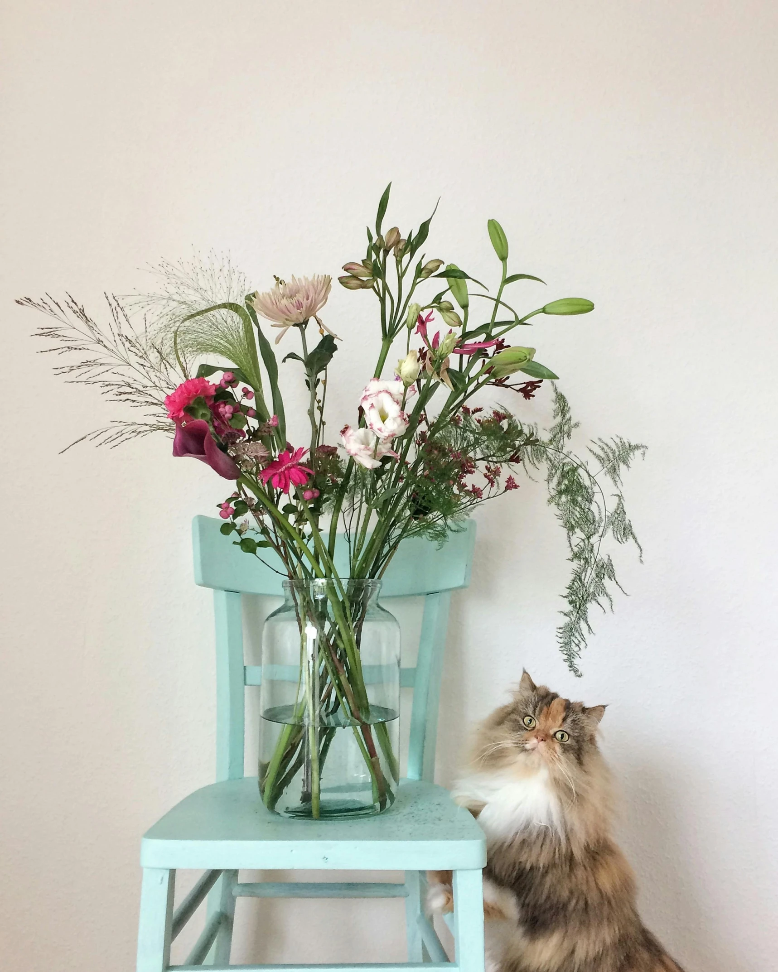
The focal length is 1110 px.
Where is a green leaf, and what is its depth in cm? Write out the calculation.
Location: (270, 375)
Opposite edges: (247, 300), (285, 442)
Apparent size = √((285 - 247)² + (442 - 300)²) = 147 px
Physical size ≈ 18.2 cm
Distance from the camera = focal length × physical size / apparent size = 1110 × 18.2 / 147 = 137.4 cm
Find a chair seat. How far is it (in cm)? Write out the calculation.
Location: (313, 844)
Opposite edges: (144, 835), (482, 835)
Apparent size = 482 - 144 = 338 px
Physical size ≈ 36.6 cm
Distance from the camera = focal length × physical size / apparent size = 1110 × 36.6 / 338 = 120.2 cm
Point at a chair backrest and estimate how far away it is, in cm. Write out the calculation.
Location: (398, 582)
Opposite edges: (217, 635), (446, 623)
Apparent size = √((446 - 217)² + (635 - 623)²) = 229 px
Physical size ≈ 31.8 cm
Distance from the camera = focal length × physical size / apparent size = 1110 × 31.8 / 229 = 154.1 cm
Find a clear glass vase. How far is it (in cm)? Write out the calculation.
Location: (329, 701)
Opposite edges: (327, 815), (333, 578)
Apparent size = √((333 - 327)² + (815 - 578)²) = 237 px
Physical size ≈ 27.8 cm
Distance from the camera = focal length × physical size / apparent size = 1110 × 27.8 / 237 = 130.2 cm
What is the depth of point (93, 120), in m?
1.704
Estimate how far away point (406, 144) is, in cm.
172.7
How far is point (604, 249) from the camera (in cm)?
173.5
